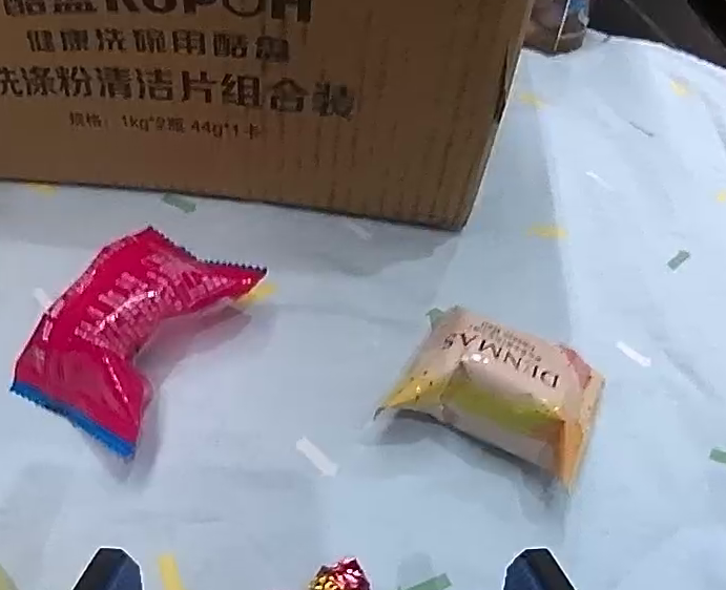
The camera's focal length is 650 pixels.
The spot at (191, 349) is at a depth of 20cm.
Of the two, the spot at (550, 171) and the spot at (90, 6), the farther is the spot at (550, 171).
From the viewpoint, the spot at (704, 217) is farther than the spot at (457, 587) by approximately 11cm.
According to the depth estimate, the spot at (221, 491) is 17cm from the camera.
